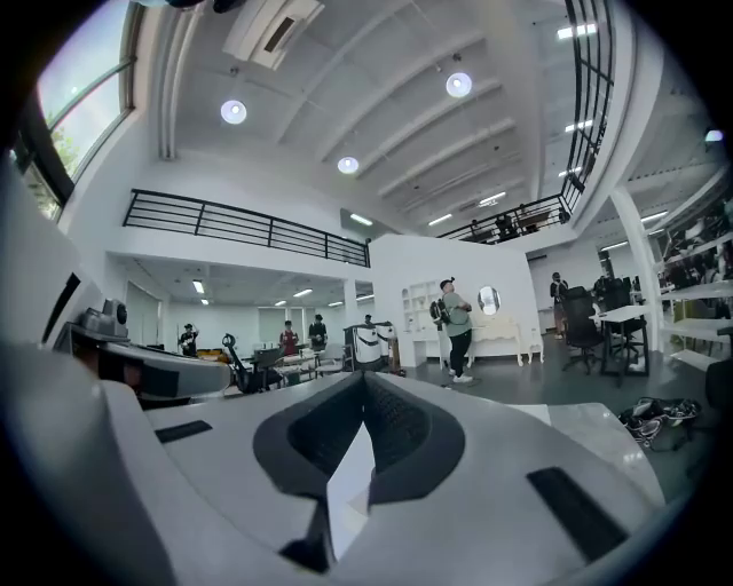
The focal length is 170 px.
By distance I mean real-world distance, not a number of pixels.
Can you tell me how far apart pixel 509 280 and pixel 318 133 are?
567.7 centimetres

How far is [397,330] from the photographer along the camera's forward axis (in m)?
4.172

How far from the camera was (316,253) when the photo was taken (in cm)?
427.9

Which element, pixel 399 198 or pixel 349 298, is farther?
pixel 399 198

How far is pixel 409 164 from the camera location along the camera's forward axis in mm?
4930

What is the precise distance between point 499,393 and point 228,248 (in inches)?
183.73

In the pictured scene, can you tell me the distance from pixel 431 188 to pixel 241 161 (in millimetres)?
6180

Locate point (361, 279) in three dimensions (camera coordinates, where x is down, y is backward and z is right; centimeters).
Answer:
(-29.3, -482.4, -17.8)

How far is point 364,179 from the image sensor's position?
215.83 inches

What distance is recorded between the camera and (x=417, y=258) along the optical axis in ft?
13.388

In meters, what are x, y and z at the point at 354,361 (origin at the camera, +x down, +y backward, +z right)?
(1.491, -3.490, -0.278)

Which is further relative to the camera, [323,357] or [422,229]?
[422,229]

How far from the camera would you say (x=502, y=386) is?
1757mm

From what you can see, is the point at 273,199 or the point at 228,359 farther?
the point at 228,359

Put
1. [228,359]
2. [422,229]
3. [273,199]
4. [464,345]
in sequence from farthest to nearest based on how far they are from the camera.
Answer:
[422,229] → [228,359] → [273,199] → [464,345]

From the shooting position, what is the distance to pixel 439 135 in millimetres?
3838

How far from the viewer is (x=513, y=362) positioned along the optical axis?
2.360 metres

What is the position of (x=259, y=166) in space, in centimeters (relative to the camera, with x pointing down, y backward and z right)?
(-305.1, -332.2, -266.3)

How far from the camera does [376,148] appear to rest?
4344 mm

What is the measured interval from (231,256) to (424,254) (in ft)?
13.194

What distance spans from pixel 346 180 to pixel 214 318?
7.253 m

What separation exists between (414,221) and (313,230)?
5.409 m

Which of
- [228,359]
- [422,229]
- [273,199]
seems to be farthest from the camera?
[422,229]
